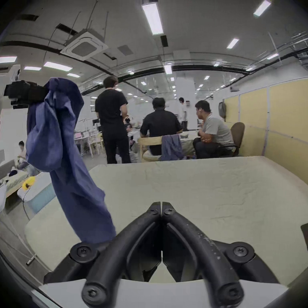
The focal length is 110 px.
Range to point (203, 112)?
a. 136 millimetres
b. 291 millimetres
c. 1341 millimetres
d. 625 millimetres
c
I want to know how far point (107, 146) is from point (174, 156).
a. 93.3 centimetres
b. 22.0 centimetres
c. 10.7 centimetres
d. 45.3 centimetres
a
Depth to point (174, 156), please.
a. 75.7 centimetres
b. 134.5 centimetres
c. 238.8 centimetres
b
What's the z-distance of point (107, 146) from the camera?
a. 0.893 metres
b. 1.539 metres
b
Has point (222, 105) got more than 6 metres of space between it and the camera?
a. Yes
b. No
b
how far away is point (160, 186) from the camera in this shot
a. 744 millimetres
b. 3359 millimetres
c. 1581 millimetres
a
